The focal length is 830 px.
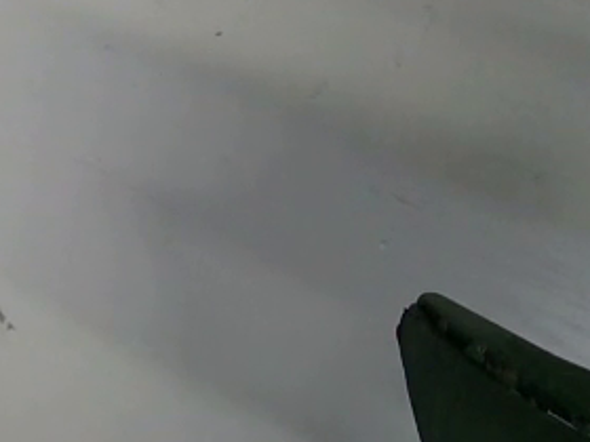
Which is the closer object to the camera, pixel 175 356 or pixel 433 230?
pixel 433 230

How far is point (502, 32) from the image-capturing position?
0.615ft

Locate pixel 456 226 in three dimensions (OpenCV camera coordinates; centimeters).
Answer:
(3.6, 0.1, 20.2)

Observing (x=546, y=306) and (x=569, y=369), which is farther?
(x=546, y=306)

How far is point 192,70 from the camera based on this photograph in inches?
8.65

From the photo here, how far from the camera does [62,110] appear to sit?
24.0cm

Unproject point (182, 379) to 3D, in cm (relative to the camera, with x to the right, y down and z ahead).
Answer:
(-3.4, 4.7, 24.6)

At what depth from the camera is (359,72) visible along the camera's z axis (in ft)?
0.663

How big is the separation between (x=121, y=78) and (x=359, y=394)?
0.107m

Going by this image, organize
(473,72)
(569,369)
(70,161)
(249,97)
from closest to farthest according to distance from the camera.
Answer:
(569,369), (473,72), (249,97), (70,161)

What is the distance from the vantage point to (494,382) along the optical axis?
115 mm

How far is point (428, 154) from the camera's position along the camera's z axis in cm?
20.1

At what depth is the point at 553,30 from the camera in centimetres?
18.4

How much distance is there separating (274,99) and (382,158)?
31mm

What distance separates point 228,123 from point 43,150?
2.59 inches

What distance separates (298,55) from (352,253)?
0.051m

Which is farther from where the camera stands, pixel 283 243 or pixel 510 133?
pixel 283 243

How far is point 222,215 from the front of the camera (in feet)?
0.744

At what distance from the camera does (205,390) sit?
0.244 m

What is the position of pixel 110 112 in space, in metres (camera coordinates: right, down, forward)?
(-0.053, -0.031, 0.234)

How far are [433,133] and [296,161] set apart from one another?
0.035m

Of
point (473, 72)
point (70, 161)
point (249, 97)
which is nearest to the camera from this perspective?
point (473, 72)
